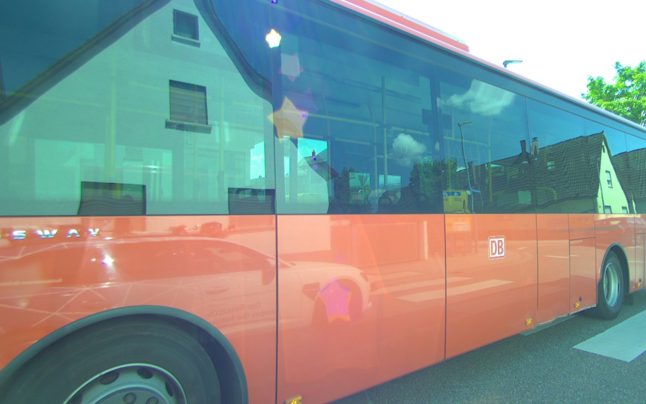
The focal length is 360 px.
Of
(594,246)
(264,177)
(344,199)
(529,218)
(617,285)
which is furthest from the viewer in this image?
(617,285)

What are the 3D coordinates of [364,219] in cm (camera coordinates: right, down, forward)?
(28, 11, 244)

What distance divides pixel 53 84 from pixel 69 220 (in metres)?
2.56

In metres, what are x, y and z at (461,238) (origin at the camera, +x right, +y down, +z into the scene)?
(1.20, 0.30, 3.08)

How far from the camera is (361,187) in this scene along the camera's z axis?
243 cm

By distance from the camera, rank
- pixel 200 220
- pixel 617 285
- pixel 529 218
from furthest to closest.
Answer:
pixel 617 285 → pixel 529 218 → pixel 200 220

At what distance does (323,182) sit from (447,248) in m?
1.31

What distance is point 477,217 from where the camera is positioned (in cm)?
320

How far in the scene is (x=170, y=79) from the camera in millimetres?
1684

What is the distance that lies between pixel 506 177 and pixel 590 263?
2.12 meters

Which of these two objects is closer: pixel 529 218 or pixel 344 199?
pixel 344 199

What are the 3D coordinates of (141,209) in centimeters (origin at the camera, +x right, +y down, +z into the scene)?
(-84, 3, 167)

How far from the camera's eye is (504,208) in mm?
3419

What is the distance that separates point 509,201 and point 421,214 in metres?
1.28

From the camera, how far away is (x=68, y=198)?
1557 millimetres

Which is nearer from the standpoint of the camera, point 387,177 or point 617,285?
point 387,177

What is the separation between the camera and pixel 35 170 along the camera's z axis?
1.54 m

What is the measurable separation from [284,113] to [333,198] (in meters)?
0.59

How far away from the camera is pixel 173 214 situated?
174 cm

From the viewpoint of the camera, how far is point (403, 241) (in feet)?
8.68

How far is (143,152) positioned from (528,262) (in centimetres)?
365

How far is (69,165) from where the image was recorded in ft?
5.17

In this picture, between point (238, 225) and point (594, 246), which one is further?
point (594, 246)
